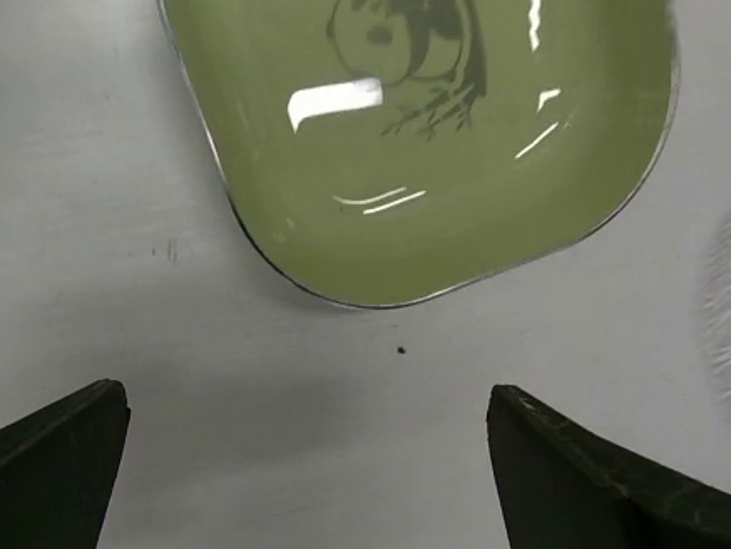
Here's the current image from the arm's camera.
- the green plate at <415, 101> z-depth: 228 mm
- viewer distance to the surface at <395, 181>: 232 mm
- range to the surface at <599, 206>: 235 mm
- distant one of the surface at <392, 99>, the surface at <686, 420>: The surface at <686, 420>
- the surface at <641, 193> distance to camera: 260 mm
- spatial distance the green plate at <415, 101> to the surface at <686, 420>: 187 mm
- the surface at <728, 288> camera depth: 281 mm
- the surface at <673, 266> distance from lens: 272 mm
